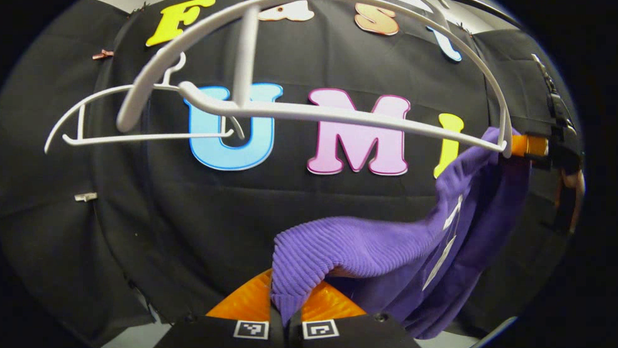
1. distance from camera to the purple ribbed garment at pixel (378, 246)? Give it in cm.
11.9 cm
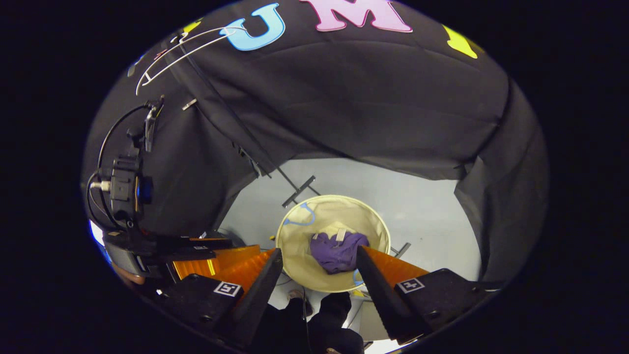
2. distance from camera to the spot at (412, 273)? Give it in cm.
8.3 cm
